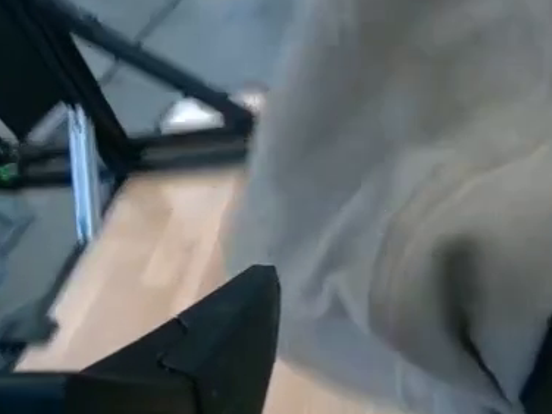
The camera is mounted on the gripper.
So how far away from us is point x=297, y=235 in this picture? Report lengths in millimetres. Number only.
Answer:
128
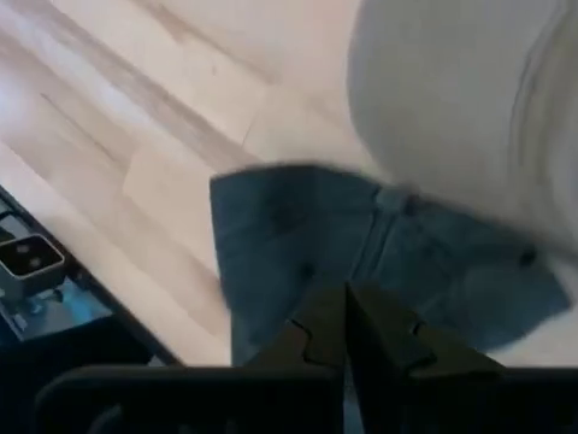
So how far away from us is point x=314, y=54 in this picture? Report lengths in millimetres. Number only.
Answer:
234
